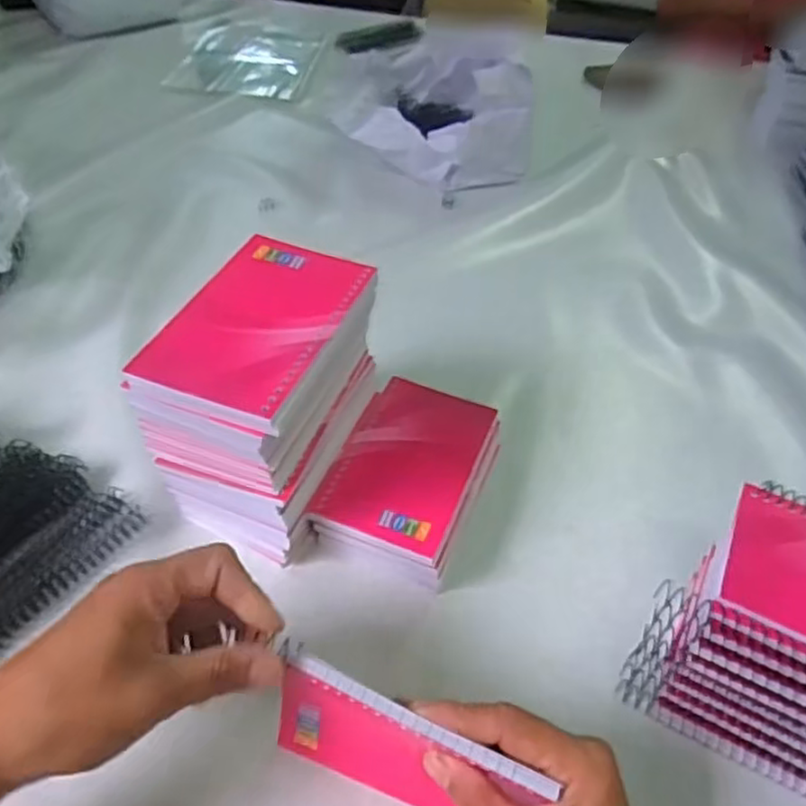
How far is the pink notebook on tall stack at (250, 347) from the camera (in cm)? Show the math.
Opposite edges: (124, 383), (375, 269)
Actual size ≈ 14.6 cm
Apparent size = √((375 - 124)² + (383 - 269)²) = 276 px
Focal length ≈ 690 px
Depth = focal length × actual size / apparent size = 690 × 14.6 / 276 = 36.5 cm
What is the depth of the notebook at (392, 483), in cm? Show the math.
Opposite edges: (445, 393), (368, 545)
Actual size ≈ 10.9 cm
Apparent size = √((445 - 368)² + (545 - 393)²) = 170 px
Depth = focal length × actual size / apparent size = 690 × 10.9 / 170 = 44.2 cm
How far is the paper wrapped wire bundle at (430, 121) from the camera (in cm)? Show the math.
Opposite edges: (328, 114), (532, 114)
Actual size ≈ 22.4 cm
Apparent size = 532 - 328 = 204 px
Depth = focal length × actual size / apparent size = 690 × 22.4 / 204 = 75.8 cm
